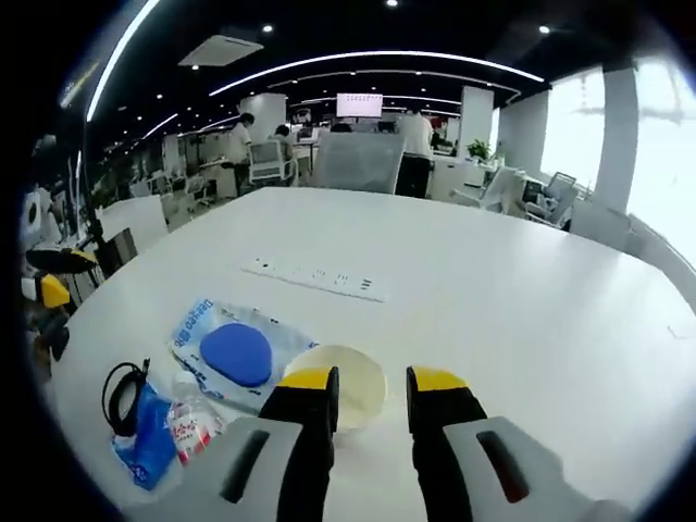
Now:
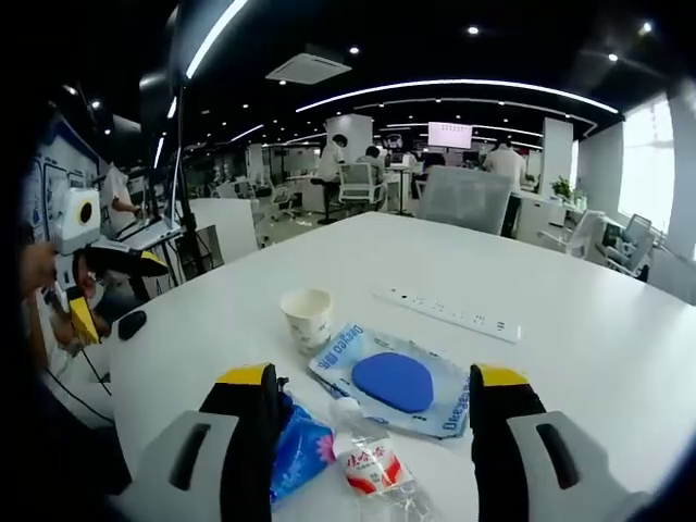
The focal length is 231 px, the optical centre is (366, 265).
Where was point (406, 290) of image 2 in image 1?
[269, 259]
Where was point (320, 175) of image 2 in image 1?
[230, 158]
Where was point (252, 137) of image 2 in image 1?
[167, 128]
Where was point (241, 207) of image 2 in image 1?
[152, 204]
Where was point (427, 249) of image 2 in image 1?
[308, 216]
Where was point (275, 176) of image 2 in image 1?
[191, 166]
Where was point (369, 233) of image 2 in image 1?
[254, 208]
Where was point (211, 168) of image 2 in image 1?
[130, 166]
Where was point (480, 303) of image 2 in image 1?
[348, 263]
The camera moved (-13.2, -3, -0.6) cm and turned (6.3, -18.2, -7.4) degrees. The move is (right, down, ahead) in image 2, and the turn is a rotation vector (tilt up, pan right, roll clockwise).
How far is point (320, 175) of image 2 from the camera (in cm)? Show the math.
Same point in image 1: (230, 158)
Lens distortion: too large to triangulate
Depth by eye: about 344.3 cm
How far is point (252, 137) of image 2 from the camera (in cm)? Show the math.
Same point in image 1: (167, 128)
Lens distortion: too large to triangulate
Depth by eye: about 477.4 cm
